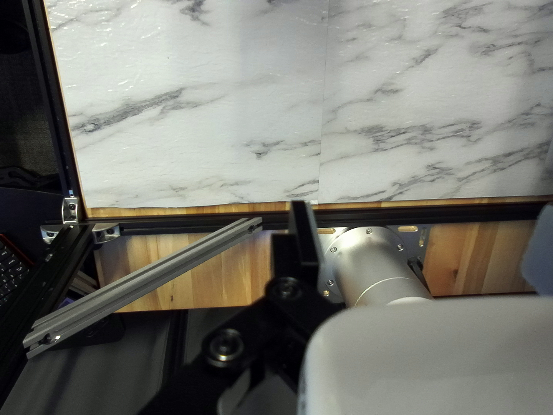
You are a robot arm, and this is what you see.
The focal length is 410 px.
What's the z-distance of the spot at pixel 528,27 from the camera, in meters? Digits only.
0.494

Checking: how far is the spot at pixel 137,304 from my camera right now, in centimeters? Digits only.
59.6

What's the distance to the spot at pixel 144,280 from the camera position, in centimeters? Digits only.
40.4

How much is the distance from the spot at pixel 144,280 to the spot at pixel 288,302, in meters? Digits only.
0.339

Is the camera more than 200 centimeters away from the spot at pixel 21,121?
no

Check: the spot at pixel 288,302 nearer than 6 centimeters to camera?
no

